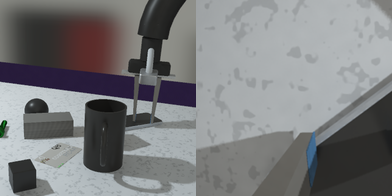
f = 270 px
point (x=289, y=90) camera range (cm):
12.8
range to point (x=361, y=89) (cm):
12.0
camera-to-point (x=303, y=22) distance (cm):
11.8
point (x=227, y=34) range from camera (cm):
12.7
